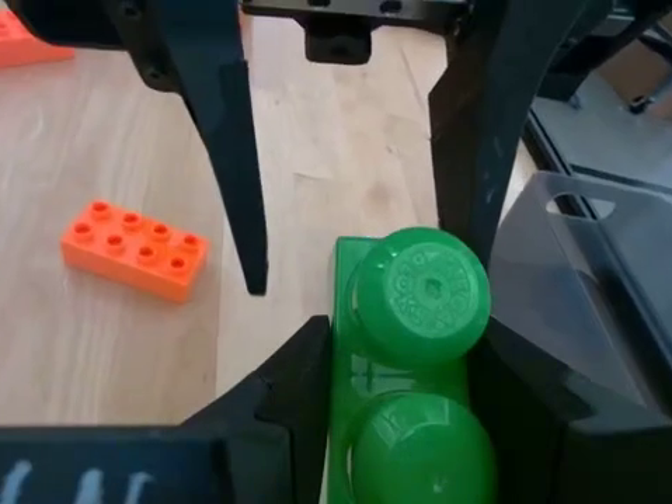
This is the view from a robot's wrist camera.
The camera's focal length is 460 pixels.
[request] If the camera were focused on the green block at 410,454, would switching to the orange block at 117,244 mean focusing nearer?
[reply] No
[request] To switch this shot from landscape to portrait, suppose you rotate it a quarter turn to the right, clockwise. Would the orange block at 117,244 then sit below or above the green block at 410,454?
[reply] Above
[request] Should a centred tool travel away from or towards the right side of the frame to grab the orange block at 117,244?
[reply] Away from
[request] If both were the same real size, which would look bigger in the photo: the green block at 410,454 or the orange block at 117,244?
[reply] The green block
